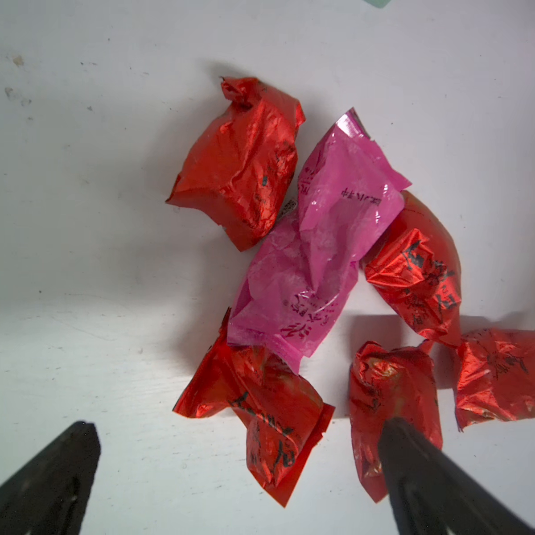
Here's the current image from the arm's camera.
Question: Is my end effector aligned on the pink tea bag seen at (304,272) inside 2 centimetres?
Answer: nope

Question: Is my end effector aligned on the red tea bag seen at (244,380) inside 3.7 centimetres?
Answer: yep

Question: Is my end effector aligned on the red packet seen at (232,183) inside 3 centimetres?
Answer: nope

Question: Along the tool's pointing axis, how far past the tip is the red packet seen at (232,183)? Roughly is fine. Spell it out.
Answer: eight centimetres

